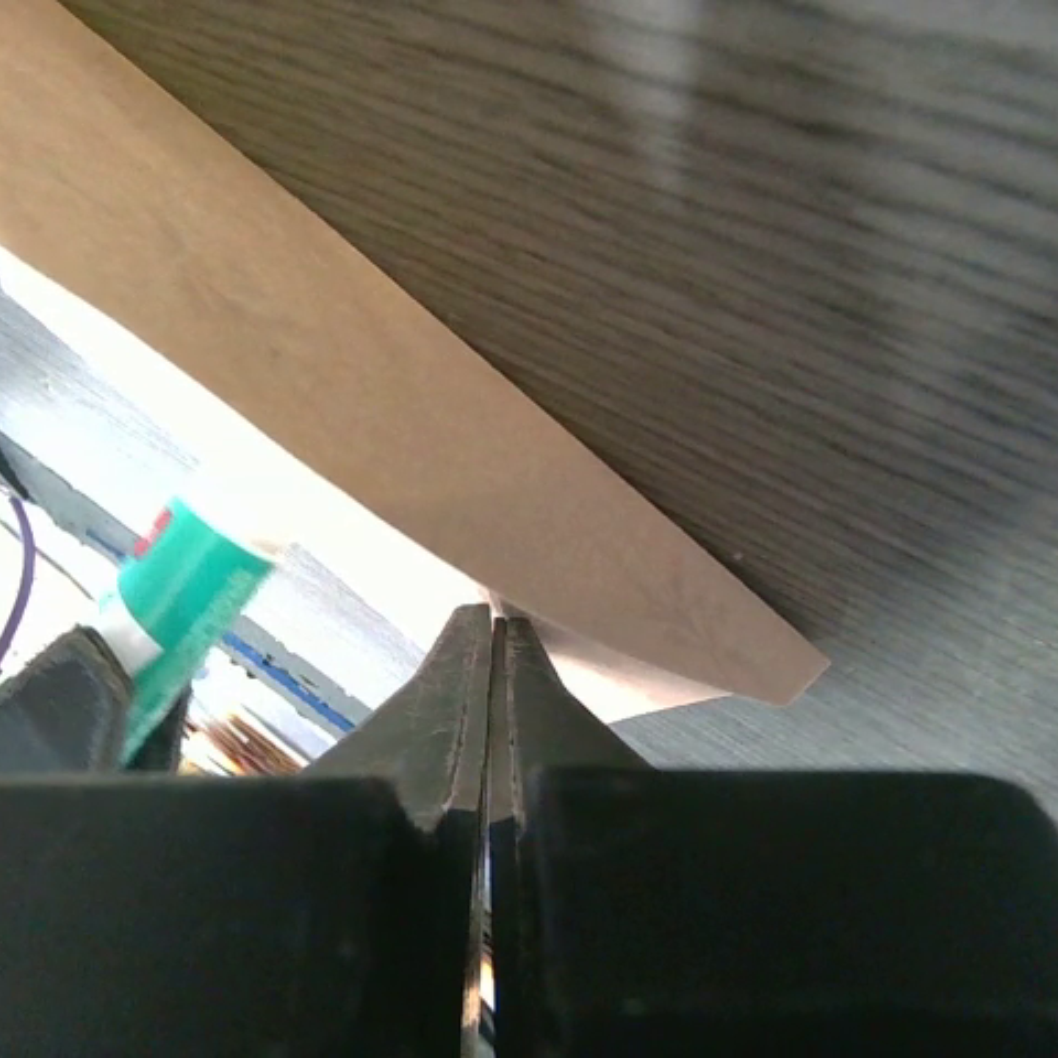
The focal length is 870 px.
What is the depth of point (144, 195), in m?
0.090
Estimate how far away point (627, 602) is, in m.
0.096
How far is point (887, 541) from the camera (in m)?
0.076
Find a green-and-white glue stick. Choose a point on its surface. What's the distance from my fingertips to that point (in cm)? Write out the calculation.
Where the fingertips would meet: at (491, 632), depth ≈ 14.9 cm
Green-and-white glue stick: at (192, 574), depth ≈ 13.1 cm
Ahead = object depth - fingertip depth = 13.1 - 14.9 = -1.8 cm
Right of the fingertips ≈ -4.5 cm
Down from the fingertips ≈ -1.1 cm
Straight-line distance = sqrt(ahead^2 + right^2 + down^2) = sqrt((-1.8)^2 + (-4.5)^2 + (-1.1)^2) = 5.0 cm
